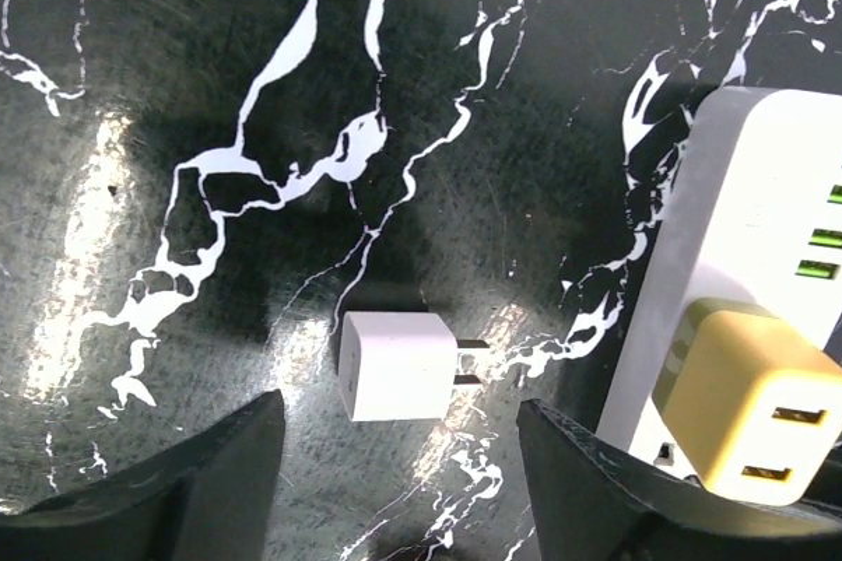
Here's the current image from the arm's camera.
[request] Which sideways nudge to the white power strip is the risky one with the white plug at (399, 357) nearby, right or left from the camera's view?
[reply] Left.
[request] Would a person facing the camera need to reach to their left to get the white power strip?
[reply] Yes.
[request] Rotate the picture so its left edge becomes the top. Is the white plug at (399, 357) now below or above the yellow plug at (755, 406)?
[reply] Above.
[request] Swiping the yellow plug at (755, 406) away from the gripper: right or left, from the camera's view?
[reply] Right.
